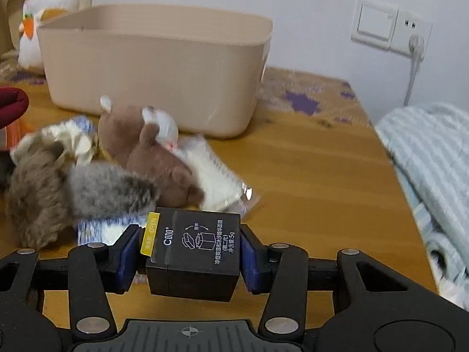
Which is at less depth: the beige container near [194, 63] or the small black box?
the small black box

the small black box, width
approx. 3.3 centimeters

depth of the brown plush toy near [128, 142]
approx. 26.6 centimeters

